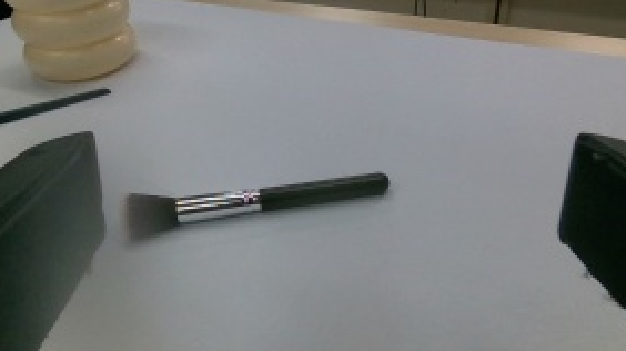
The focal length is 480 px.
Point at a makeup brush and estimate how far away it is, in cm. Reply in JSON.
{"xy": [158, 212], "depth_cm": 26.4}
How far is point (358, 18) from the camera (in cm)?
58.9
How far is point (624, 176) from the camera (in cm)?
7.4
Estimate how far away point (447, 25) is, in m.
0.556
